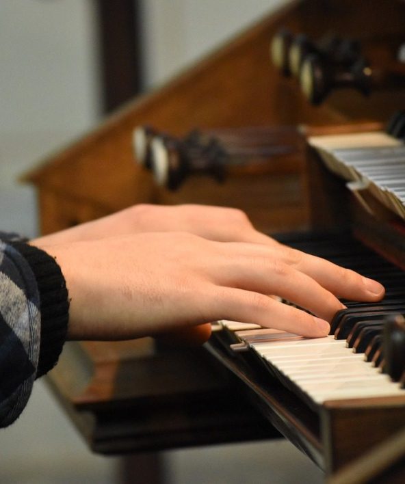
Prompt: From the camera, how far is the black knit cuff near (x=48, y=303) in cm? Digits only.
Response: 89.0

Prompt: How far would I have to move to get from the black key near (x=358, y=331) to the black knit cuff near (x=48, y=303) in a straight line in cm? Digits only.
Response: 18.8

